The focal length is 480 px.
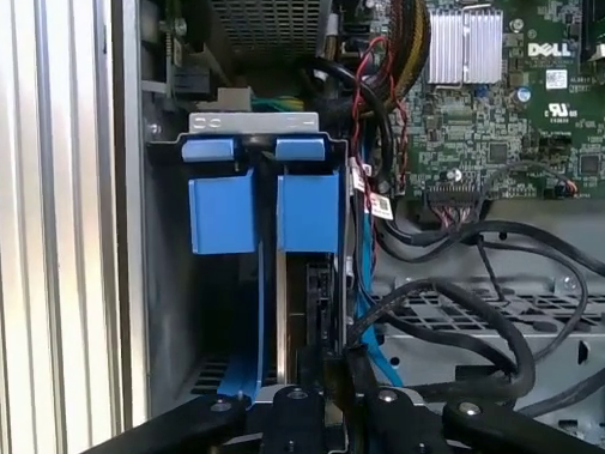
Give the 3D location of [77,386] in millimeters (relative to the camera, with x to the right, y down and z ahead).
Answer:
(-154, 109, 320)

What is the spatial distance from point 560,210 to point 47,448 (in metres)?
0.380

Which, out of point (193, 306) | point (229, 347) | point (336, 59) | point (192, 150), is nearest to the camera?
point (192, 150)

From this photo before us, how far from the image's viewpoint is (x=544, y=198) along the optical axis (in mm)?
298

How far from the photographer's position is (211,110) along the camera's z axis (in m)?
0.196

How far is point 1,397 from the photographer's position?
31.7 centimetres

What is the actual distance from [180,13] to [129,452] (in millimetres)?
153

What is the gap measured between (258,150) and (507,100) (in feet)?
0.644

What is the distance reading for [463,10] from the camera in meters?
0.284

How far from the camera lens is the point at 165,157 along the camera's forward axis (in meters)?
0.165

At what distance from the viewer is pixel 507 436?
0.293 feet

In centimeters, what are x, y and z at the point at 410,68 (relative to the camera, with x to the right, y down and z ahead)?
(5.3, -7.7, 23.1)

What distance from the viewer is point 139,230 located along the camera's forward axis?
15.2 cm

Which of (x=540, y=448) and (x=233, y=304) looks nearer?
(x=540, y=448)

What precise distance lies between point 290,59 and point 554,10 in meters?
0.167

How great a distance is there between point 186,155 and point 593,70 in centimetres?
26.9

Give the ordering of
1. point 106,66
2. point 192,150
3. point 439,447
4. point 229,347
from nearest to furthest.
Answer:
point 439,447 → point 192,150 → point 229,347 → point 106,66

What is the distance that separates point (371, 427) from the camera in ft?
0.325

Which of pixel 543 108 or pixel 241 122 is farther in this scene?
pixel 543 108

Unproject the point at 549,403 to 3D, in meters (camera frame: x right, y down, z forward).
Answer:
(0.113, 0.081, 0.218)

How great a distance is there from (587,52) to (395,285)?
184 millimetres

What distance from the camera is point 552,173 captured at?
286mm

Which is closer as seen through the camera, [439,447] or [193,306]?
[439,447]
